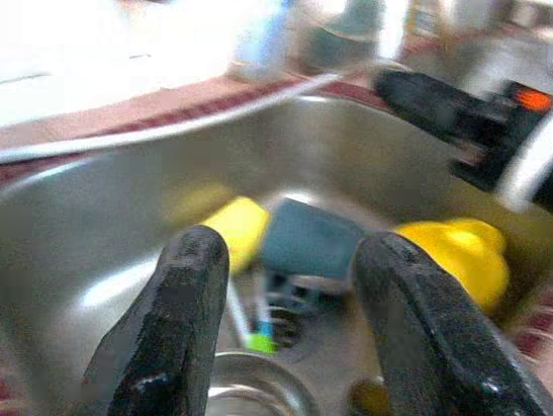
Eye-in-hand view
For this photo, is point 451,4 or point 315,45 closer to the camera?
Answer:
Out of point 451,4 and point 315,45, closest to the camera is point 315,45.
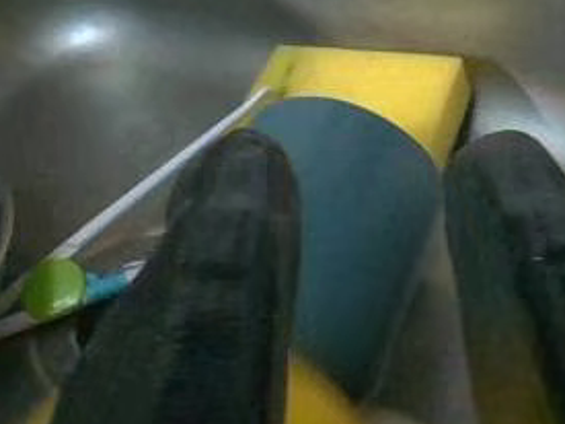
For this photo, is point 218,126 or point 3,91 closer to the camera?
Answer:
Out of point 218,126 and point 3,91, closest to the camera is point 218,126.
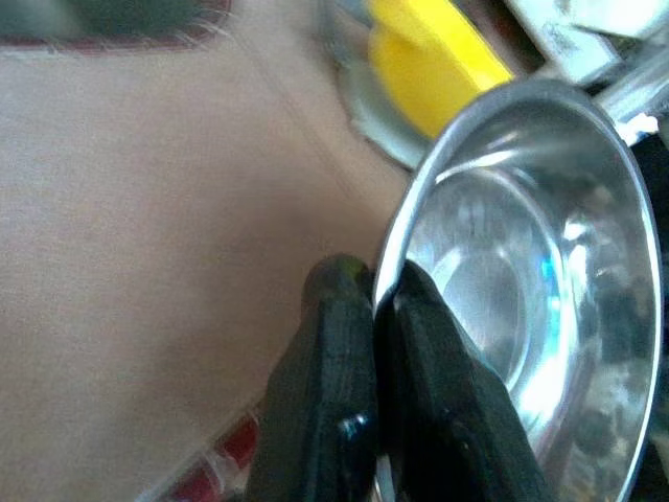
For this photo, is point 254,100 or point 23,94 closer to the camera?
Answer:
Out of point 254,100 and point 23,94, closest to the camera is point 23,94.
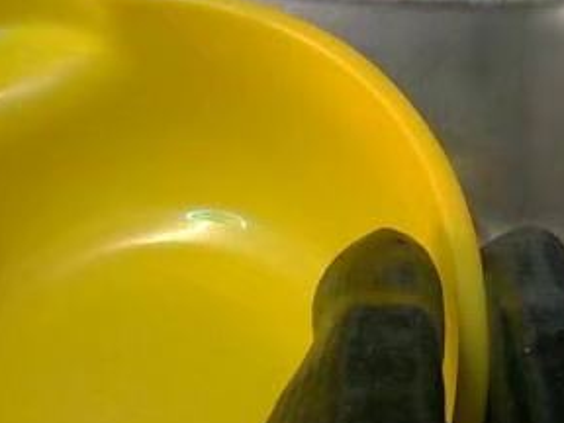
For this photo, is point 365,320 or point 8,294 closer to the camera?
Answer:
Out of point 365,320 and point 8,294, closest to the camera is point 365,320.
